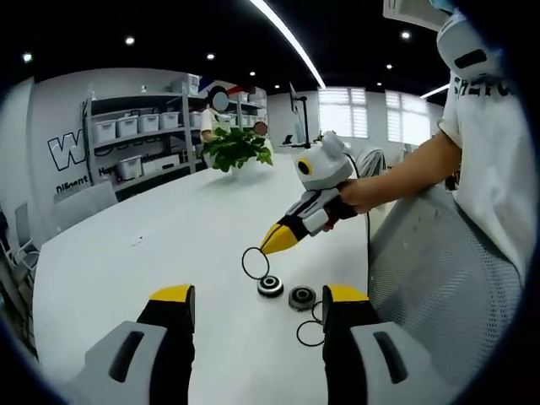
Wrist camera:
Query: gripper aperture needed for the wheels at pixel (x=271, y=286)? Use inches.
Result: 1.6 in
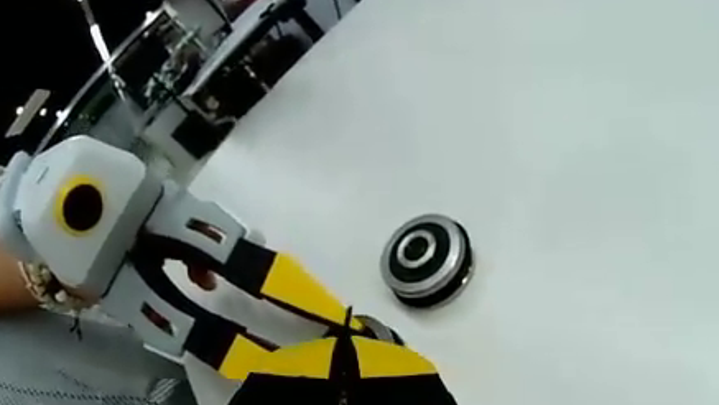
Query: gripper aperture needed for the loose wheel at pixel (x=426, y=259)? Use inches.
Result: 1.6 in
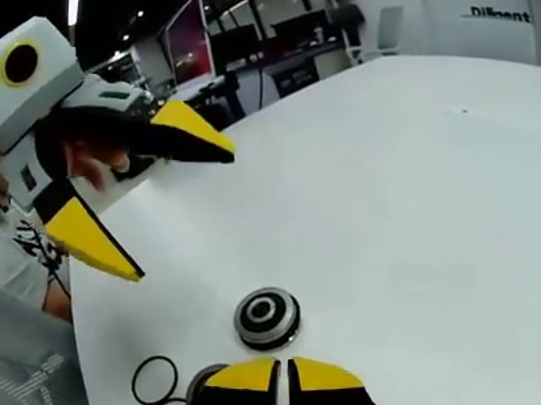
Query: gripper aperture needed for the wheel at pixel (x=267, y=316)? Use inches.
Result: 1.7 in
